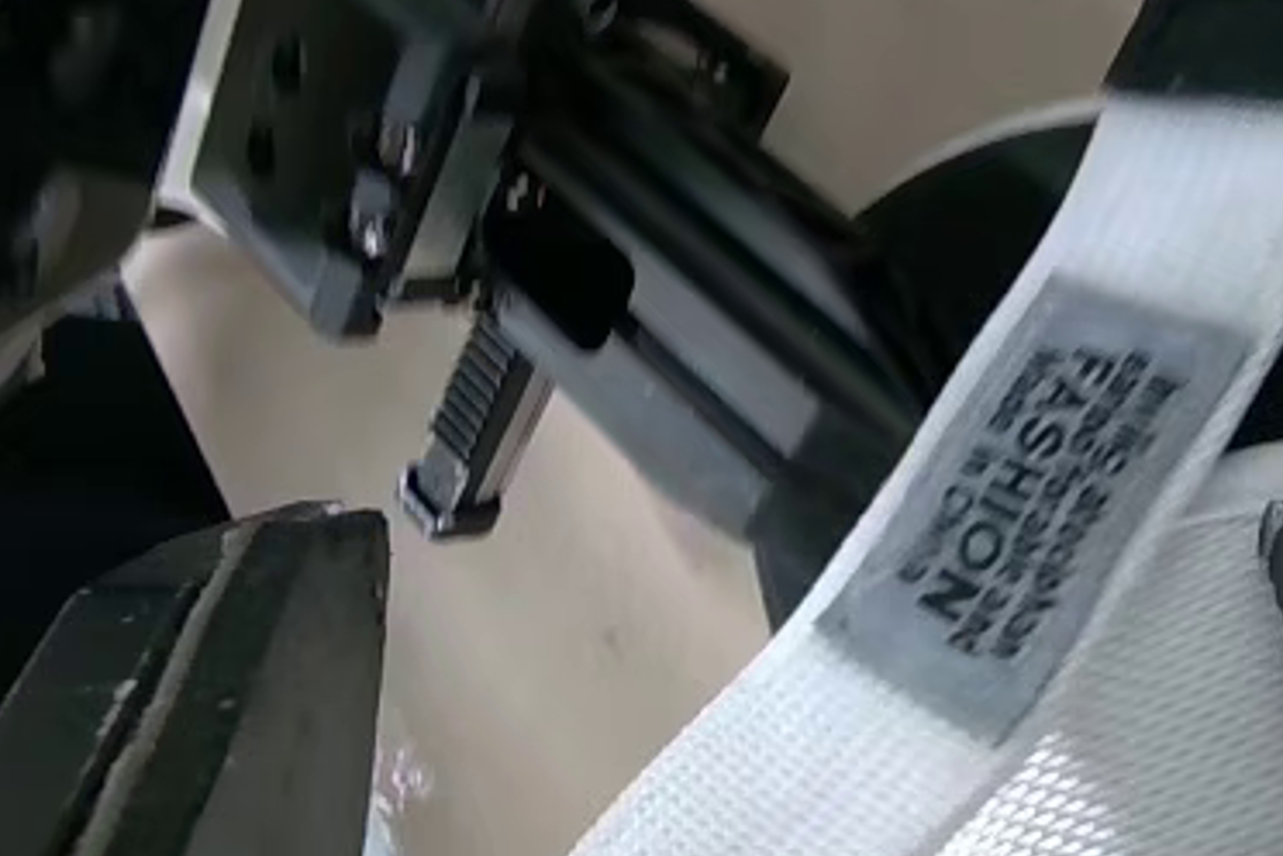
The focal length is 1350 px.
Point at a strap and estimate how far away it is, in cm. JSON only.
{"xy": [888, 712], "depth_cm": 9.5}
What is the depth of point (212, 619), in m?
0.07
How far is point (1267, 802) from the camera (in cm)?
10.1
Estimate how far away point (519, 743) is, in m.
0.23
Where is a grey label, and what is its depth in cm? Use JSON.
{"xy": [963, 609], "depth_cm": 9.7}
